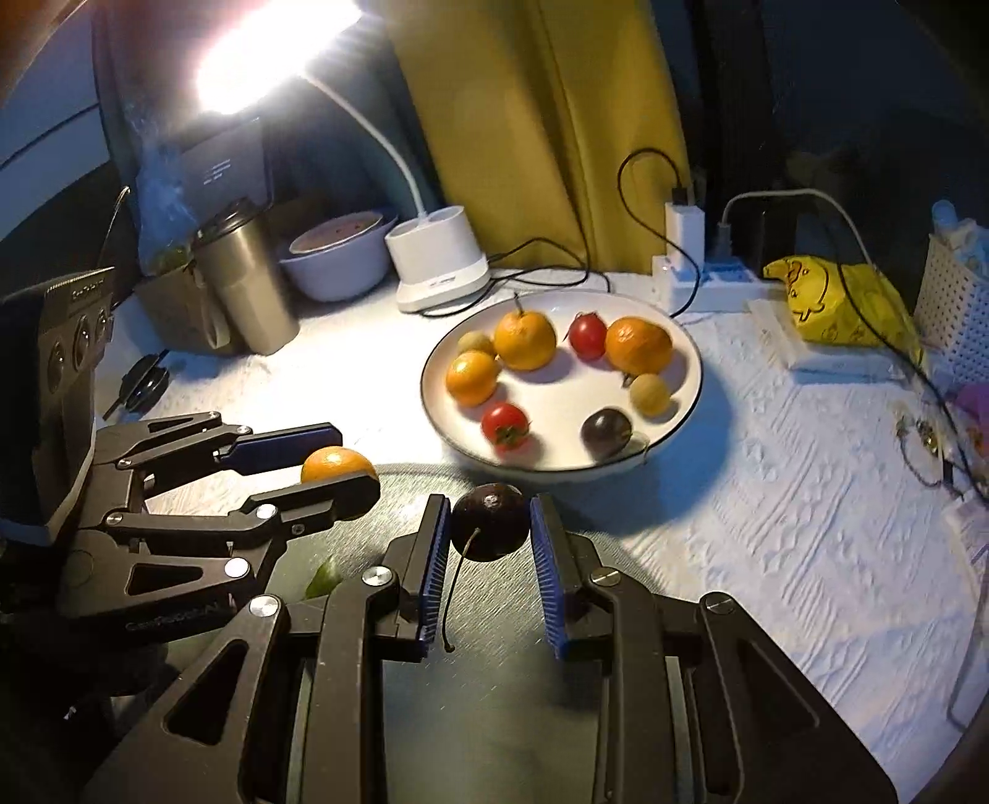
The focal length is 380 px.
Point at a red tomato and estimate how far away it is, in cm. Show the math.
Pixel: (502, 425)
Endpoints: (495, 405), (516, 448)
Span in the image = sqrt((516 - 495)**2 + (448 - 405)**2) = 48 px
Actual span ~ 2.6 cm
Depth = focal length * actual span / span in the image = 380 * 2.6 / 48 = 20.6 cm
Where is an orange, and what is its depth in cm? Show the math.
Pixel: (471, 375)
Endpoints: (466, 405), (477, 350)
Span in the image = sqrt((477 - 466)**2 + (405 - 350)**2) = 56 px
Actual span ~ 3.5 cm
Depth = focal length * actual span / span in the image = 380 * 3.5 / 56 = 23.8 cm
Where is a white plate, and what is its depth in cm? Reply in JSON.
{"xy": [557, 394], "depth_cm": 23.9}
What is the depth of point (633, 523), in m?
0.170
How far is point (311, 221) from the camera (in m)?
0.449
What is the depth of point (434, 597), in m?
0.080
